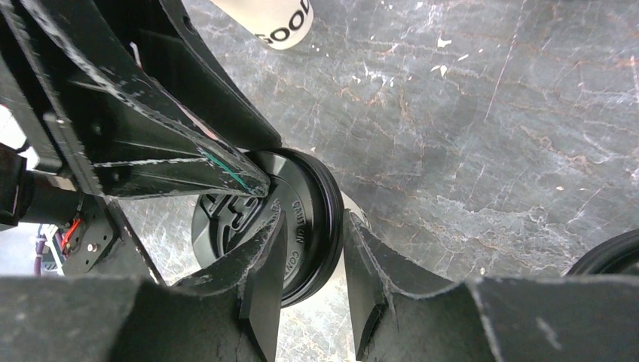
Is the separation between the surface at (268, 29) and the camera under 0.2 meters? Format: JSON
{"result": false}
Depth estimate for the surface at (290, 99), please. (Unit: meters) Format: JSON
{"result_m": 0.326}
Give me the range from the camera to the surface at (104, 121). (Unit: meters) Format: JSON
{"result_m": 0.139}
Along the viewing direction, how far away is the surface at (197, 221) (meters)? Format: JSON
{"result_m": 0.194}
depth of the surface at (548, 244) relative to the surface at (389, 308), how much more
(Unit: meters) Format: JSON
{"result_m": 0.151}
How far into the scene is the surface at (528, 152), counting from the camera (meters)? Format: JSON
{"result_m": 0.226}
